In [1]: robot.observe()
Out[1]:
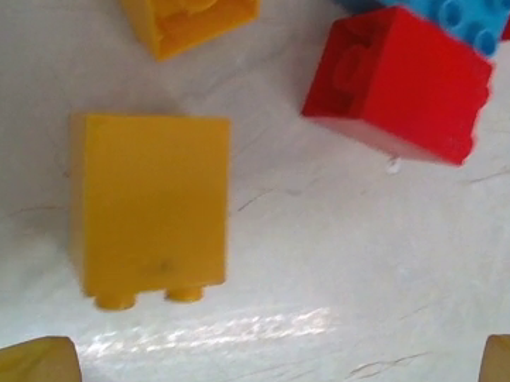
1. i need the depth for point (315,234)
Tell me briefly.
The picture puts point (315,234) at a depth of 17.5cm.
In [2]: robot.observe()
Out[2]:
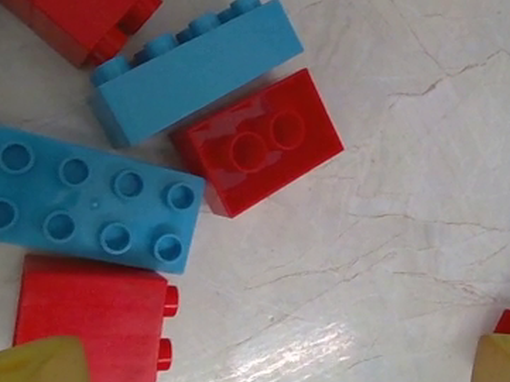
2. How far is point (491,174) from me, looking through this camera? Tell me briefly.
The picture puts point (491,174) at a depth of 25.0cm.
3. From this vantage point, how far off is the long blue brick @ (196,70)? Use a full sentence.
The camera sees the long blue brick @ (196,70) at a depth of 16.3cm.
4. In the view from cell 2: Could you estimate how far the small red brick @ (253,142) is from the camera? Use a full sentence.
As far as I can tell, the small red brick @ (253,142) is 18.2cm from the camera.
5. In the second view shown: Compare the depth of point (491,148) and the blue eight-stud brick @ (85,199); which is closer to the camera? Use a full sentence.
Comparing how far point (491,148) and the blue eight-stud brick @ (85,199) are from the camera, the nearer is the blue eight-stud brick @ (85,199).
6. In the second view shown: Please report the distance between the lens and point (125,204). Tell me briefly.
Point (125,204) appears at a camera distance of 16.8cm.
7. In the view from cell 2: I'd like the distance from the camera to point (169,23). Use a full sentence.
As far as I can tell, point (169,23) is 19.1cm from the camera.
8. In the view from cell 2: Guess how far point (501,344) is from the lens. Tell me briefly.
The depth at point (501,344) is 8.4cm.
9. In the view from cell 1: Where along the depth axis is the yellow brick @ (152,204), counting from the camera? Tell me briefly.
Measured from the camera, the yellow brick @ (152,204) is 12.0cm away.
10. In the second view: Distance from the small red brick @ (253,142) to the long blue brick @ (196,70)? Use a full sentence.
The real-world distance between the long blue brick @ (196,70) and the small red brick @ (253,142) is approximately 3.3cm.
